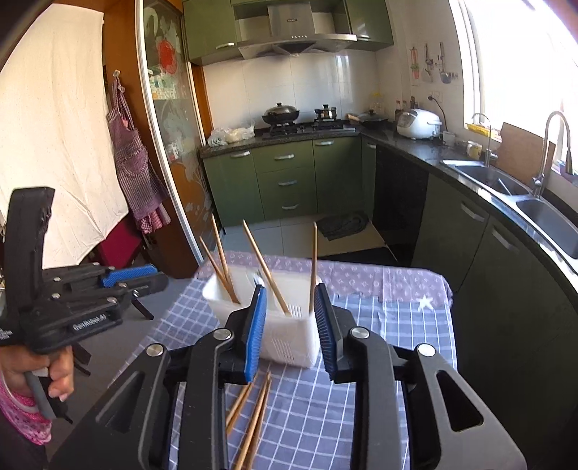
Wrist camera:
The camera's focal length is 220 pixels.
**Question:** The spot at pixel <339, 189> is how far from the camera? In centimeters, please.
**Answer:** roughly 185.2 centimeters

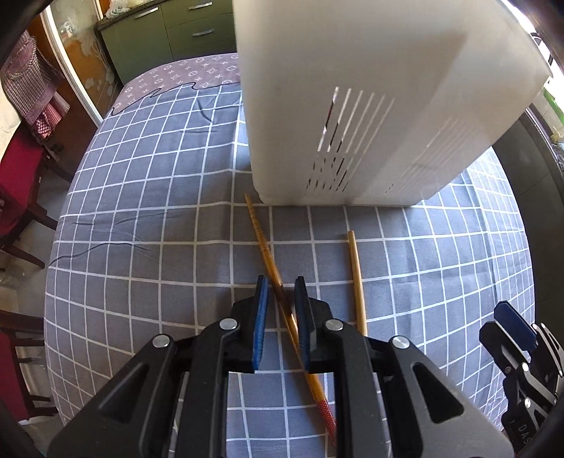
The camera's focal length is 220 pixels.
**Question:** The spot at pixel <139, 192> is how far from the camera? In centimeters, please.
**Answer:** roughly 14.9 centimeters

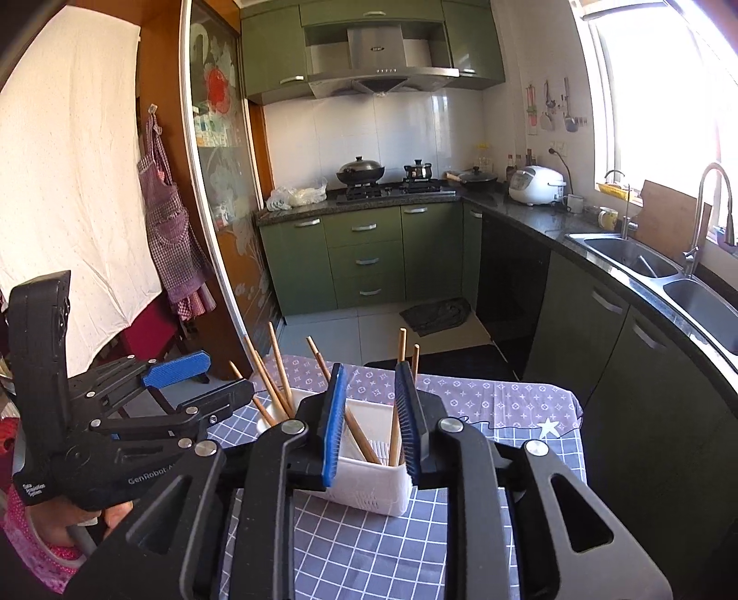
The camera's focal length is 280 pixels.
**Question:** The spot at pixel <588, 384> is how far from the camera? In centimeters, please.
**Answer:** roughly 68.4 centimeters

